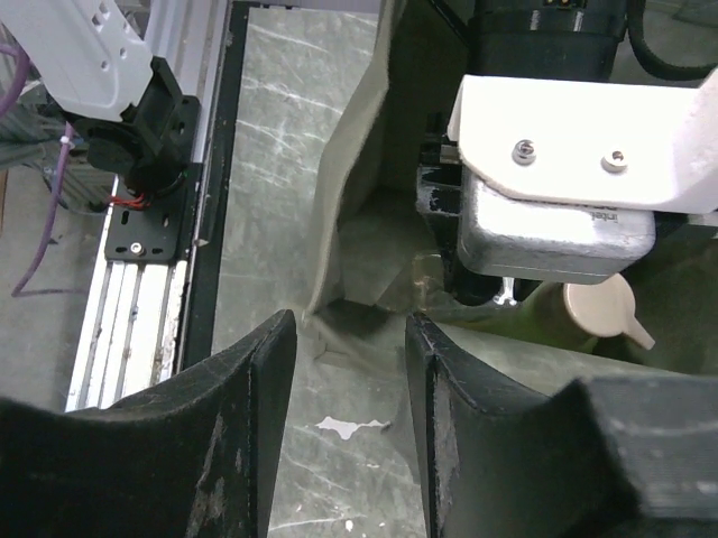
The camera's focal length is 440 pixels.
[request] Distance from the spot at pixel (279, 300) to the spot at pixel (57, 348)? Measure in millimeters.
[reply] 969
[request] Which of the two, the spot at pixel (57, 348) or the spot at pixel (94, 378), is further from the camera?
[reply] spot at pixel (57, 348)
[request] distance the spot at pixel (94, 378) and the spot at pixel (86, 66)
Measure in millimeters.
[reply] 272
